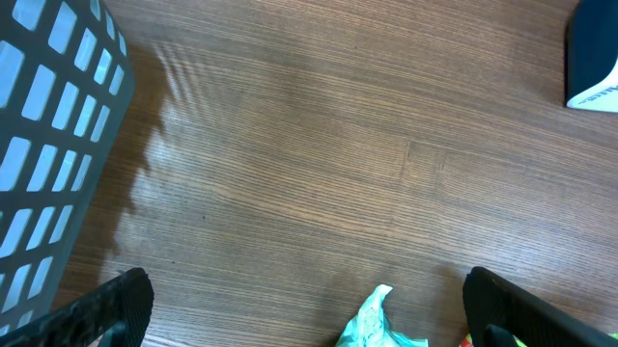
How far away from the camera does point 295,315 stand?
0.272 m

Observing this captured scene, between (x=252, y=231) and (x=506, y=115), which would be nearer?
(x=252, y=231)

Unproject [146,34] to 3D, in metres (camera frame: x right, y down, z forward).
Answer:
(-0.148, -0.127, 0.280)

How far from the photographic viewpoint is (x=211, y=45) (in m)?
0.286

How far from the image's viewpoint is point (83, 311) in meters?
0.069

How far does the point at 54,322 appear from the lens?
6.3 cm

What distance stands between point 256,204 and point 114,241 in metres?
0.121

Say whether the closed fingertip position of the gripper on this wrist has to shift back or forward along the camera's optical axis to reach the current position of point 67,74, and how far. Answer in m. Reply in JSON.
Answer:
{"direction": "forward", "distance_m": 0.072}

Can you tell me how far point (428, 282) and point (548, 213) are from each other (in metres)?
0.145

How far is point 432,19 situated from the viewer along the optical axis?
315 millimetres

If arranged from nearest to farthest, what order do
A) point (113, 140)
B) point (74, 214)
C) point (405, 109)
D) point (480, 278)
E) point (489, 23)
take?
point (480, 278) < point (74, 214) < point (113, 140) < point (405, 109) < point (489, 23)

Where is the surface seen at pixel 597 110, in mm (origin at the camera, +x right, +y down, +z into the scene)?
(298, -67, 322)

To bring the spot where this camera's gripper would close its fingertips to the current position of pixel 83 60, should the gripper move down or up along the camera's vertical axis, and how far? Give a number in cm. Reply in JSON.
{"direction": "up", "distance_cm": 9.9}

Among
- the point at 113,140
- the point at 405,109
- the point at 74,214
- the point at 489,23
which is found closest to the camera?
the point at 74,214

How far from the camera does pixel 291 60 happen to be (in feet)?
0.963

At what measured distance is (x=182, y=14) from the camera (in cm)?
28.6

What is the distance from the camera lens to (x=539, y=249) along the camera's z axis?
0.305 m

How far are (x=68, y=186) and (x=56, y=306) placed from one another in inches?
4.74

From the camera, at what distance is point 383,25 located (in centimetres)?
30.8

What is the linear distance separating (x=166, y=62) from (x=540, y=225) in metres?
0.389

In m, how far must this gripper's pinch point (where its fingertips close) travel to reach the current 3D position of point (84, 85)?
0.183

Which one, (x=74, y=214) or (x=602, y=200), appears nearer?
(x=74, y=214)

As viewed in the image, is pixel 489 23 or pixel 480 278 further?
pixel 489 23

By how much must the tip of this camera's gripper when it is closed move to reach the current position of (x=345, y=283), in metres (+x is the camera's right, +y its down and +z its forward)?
(0.032, 0.064, 0.185)

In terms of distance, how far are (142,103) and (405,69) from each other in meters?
0.246

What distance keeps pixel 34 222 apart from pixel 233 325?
0.535ft

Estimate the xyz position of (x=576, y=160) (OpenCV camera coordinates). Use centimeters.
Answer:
(27.5, -1.4, 31.9)
